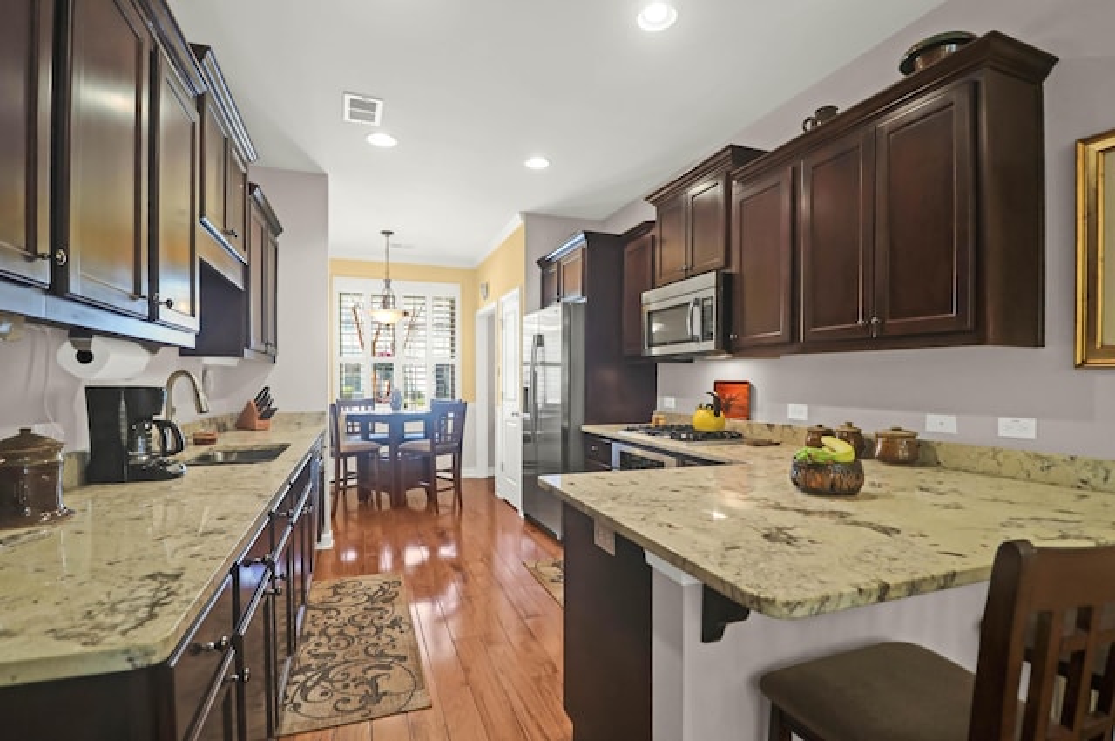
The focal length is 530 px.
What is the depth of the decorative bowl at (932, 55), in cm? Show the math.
Edges: (899, 71), (971, 32)
Real span ~ 29.7 cm
Span in the image = sqrt((971 - 899)**2 + (71 - 32)**2) = 82 px
Depth = focal length * real span / span in the image = 530 * 29.7 / 82 = 192.0 cm
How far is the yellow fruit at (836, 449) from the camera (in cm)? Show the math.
Edges: (824, 435), (851, 462)
Real span ~ 11.1 cm
Span in the image = sqrt((851 - 824)**2 + (462 - 435)**2) = 38 px
Depth = focal length * real span / span in the image = 530 * 11.1 / 38 = 154.8 cm
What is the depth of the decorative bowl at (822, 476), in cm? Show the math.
Edges: (790, 479), (864, 478)
Real span ~ 21.7 cm
Span in the image = sqrt((864 - 790)**2 + (479 - 478)**2) = 74 px
Depth = focal length * real span / span in the image = 530 * 21.7 / 74 = 155.4 cm
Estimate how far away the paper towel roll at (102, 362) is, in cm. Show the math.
Edges: (55, 357), (152, 357)
Real span ~ 29.6 cm
Span in the image = 152 - 55 = 97 px
Depth = focal length * real span / span in the image = 530 * 29.6 / 97 = 161.7 cm
